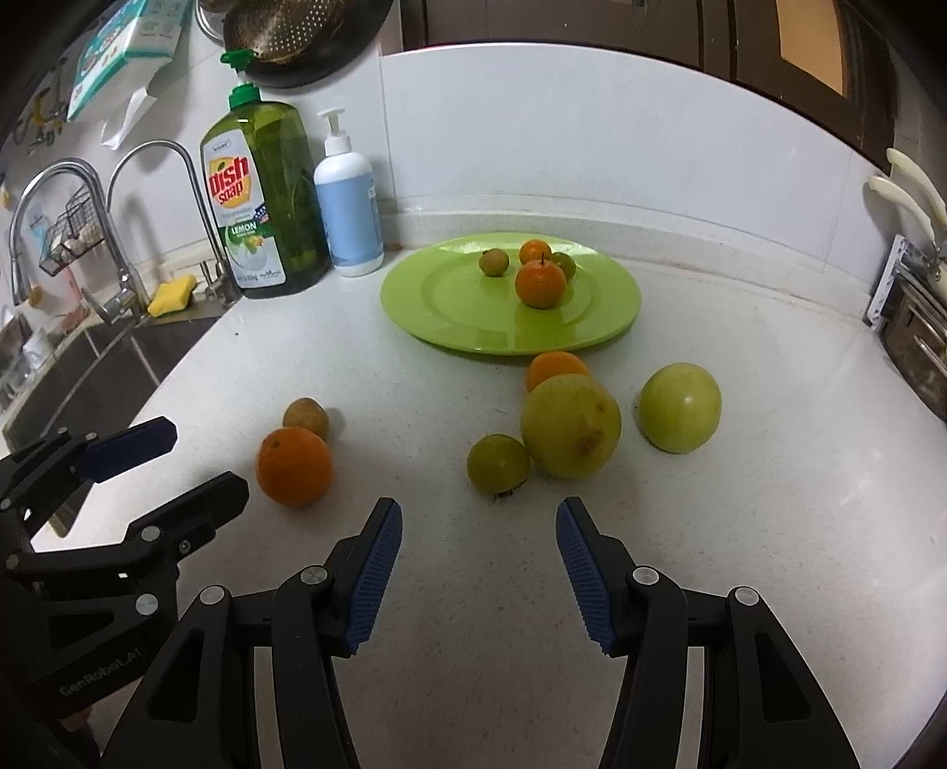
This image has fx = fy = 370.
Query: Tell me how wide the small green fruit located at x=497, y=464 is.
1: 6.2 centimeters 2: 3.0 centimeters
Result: 2: 3.0 centimeters
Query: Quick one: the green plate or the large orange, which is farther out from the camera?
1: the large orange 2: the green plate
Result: 2: the green plate
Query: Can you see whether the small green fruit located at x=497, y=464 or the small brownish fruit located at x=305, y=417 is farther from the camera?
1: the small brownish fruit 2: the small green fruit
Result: 1: the small brownish fruit
